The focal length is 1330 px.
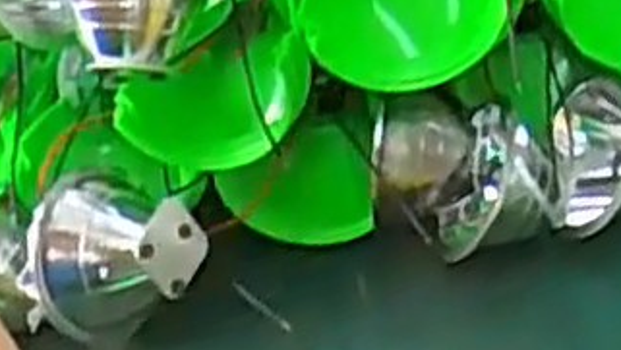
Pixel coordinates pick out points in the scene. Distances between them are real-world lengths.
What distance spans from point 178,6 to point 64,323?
8.4cm

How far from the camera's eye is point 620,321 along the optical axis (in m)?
0.327

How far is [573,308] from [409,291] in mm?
41

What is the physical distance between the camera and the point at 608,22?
0.349m

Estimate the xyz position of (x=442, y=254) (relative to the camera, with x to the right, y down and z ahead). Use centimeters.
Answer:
(3.3, 2.0, 33.7)

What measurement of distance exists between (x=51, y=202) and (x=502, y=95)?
12.0 centimetres

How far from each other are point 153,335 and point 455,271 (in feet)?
0.253

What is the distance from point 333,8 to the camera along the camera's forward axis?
33.0 cm

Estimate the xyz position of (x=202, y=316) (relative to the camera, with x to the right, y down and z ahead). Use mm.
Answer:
(-27, 35, 330)

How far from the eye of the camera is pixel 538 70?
1.158ft

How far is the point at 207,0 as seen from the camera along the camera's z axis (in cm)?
32.1

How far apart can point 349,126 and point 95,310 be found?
99 mm

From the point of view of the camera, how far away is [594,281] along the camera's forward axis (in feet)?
1.098

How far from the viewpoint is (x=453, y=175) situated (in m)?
0.342

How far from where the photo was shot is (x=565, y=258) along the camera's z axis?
0.339 meters

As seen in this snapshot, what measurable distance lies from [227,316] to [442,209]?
62 millimetres

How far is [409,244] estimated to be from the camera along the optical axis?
1.125ft

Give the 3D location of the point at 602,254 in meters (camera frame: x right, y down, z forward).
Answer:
(0.074, 0.020, 0.339)
